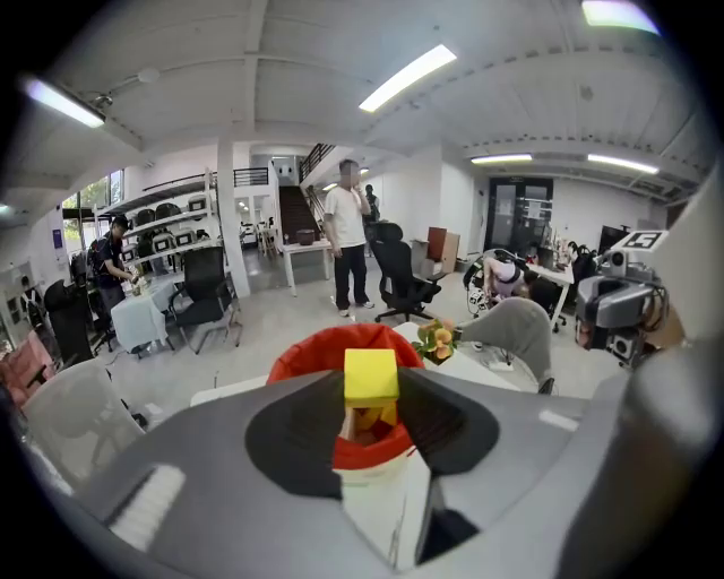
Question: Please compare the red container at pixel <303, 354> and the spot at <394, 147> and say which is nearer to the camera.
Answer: the red container at pixel <303, 354>

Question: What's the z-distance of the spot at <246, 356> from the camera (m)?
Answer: 1.37 metres

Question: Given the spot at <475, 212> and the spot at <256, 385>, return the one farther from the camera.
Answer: the spot at <475, 212>

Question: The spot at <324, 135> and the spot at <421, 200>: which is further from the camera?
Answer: the spot at <421, 200>

